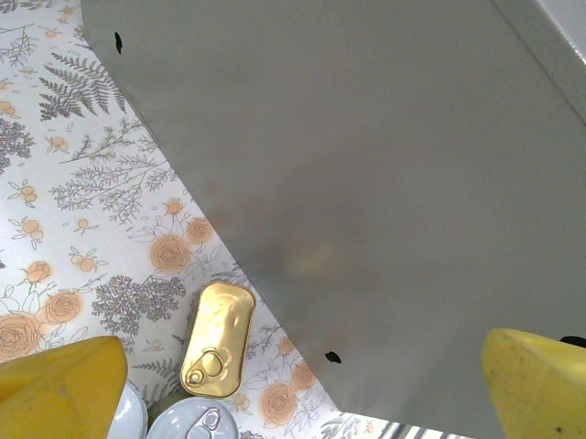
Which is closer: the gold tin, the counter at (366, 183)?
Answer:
the counter
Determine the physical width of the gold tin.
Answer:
5.1cm
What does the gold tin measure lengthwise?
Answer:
10.0cm
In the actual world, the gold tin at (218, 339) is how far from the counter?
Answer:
20.9cm
